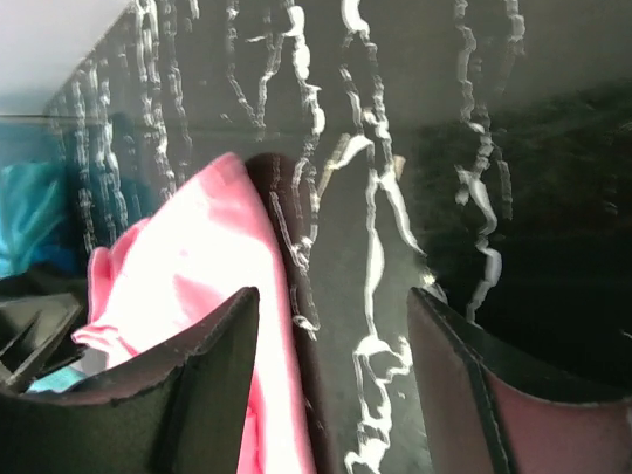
Out of the surface at column 512, row 160 and the surface at column 259, row 379, which one is the farther away?
The surface at column 259, row 379.

Need the farther of the surface at column 562, row 261 and the surface at column 134, row 22 from the camera.
The surface at column 134, row 22.

How far is the surface at column 521, row 391 located from the surface at column 134, row 22?
0.363m.

distance from camera to the surface at column 521, row 391?
0.064m.

Between the surface at column 402, row 338 and the surface at column 177, row 472, which is at greater depth?
The surface at column 402, row 338.

Estimate how far the surface at column 562, row 261 lies from the surface at column 259, row 379 in the physical scene.
0.151m.

Estimate the real-world distance between the surface at column 177, row 472 and the surface at column 402, row 338.
0.100m.

